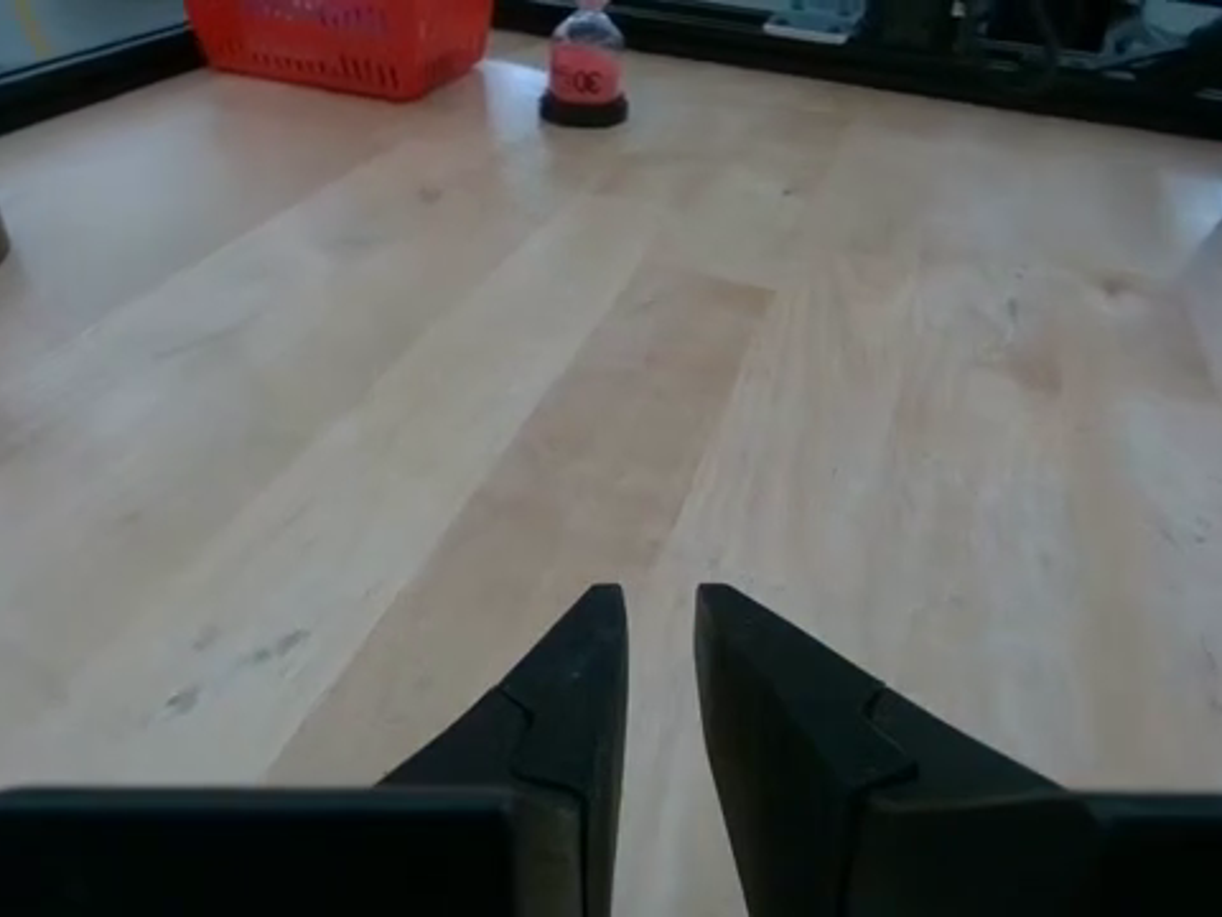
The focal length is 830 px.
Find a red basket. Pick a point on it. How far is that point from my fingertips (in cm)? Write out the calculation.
Where the fingertips would meet: pixel (653, 612), depth ~ 11.0 cm
Red basket: pixel (385, 49), depth ~ 40.9 cm
Forward = object depth - fingertip depth = 40.9 - 11.0 = 29.9 cm
Right of the fingertips ~ -10.5 cm
Down from the fingertips ~ -22.7 cm
Distance = sqrt(forward**2 + right**2 + down**2) = sqrt(29.9**2 + (-10.5)**2 + (-22.7)**2) = 39.0 cm
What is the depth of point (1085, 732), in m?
0.157
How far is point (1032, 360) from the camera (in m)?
0.261
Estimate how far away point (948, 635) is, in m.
0.175
